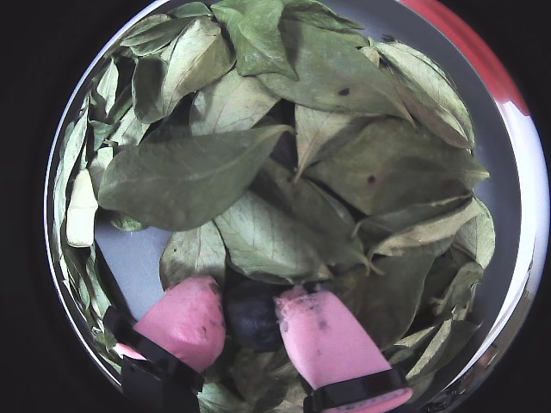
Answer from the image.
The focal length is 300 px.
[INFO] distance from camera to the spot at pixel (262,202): 0.088 metres
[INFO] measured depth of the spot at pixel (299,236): 0.089 metres
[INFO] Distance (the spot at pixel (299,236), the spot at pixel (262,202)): 0.015 metres
